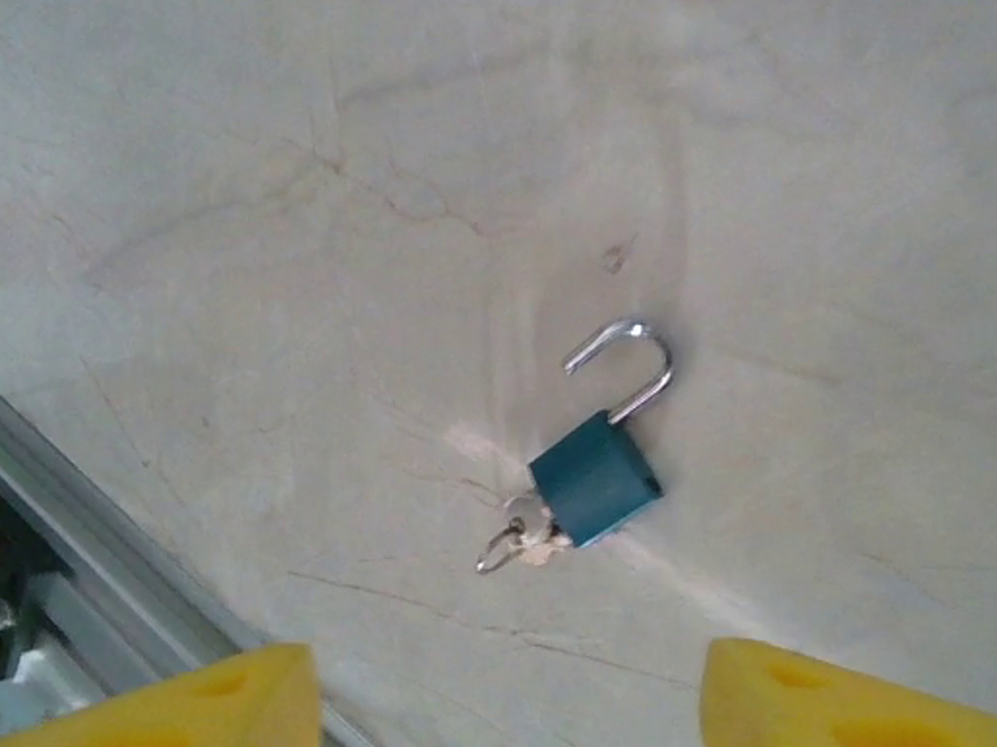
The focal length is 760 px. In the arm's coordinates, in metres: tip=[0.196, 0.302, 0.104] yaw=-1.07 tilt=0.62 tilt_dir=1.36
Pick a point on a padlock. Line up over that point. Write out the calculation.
Padlock: at (599, 477)
Where the gripper would land: (698, 519)
Offset right in the picture ≈ -0.021 m
Offset up in the picture ≈ 0.010 m
Picture right, in the arm's axes = (cos(yaw), sin(yaw)) = (cos(-1.07), sin(-1.07)) = (0.480, -0.877)
Picture up, in the arm's axes = (-sin(yaw), cos(yaw)) = (0.877, 0.480)
Move = offset right × picture right + offset up × picture up = -0.021 × (0.480, -0.877) + 0.010 × (0.877, 0.480) = (-0.001, 0.023) m
Target = tip + move = (0.196, 0.302) + (-0.001, 0.023) = (0.195, 0.325) m
Distance to move = √((-0.001)² + 0.023²) = 0.023 m
Lined up already (within 0.02 m)? 0.023 ≥ 0.02, so no
